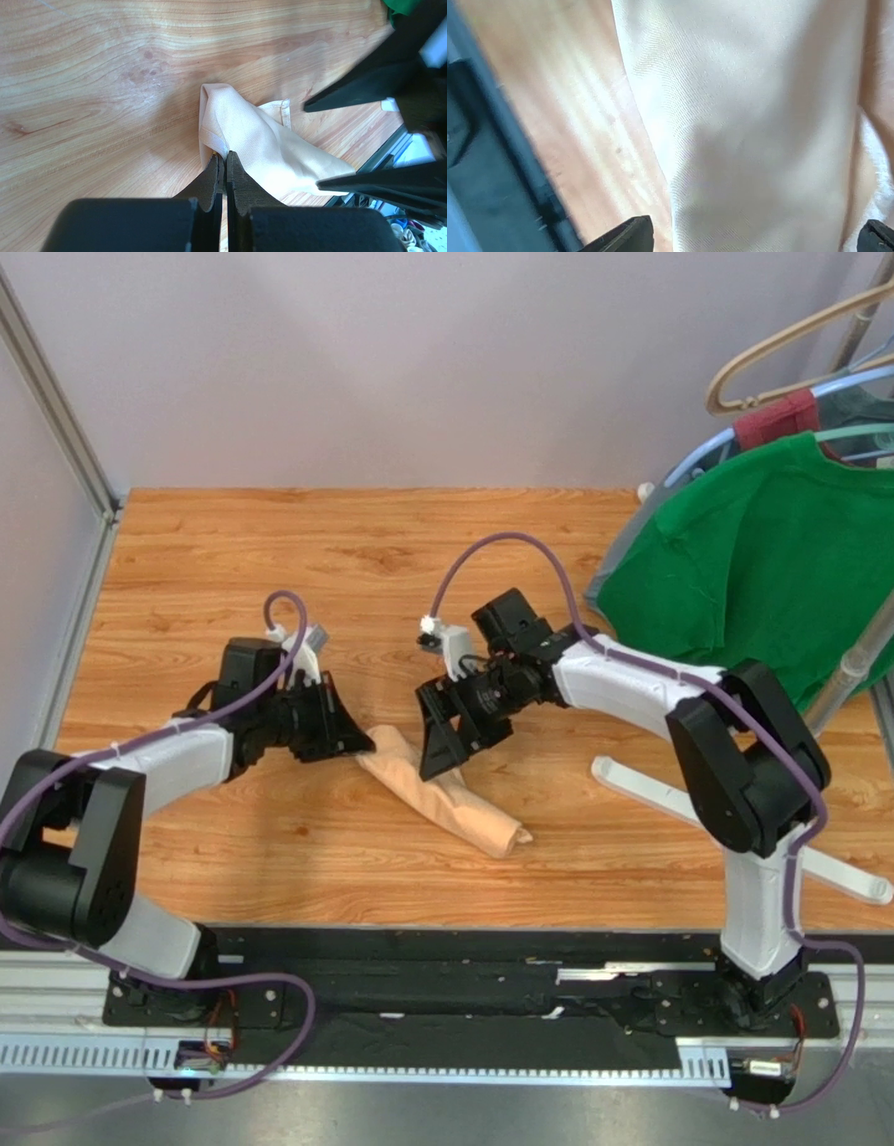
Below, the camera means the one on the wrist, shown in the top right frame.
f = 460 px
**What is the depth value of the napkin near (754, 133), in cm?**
Its depth is about 16.9 cm.

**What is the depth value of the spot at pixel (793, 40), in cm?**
Its depth is about 15.7 cm.

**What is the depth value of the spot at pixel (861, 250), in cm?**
Its depth is about 12.9 cm.

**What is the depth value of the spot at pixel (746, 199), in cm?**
Its depth is about 17.5 cm.

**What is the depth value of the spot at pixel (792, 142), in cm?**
Its depth is about 16.8 cm.

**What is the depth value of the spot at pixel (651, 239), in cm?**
Its depth is about 15.3 cm.

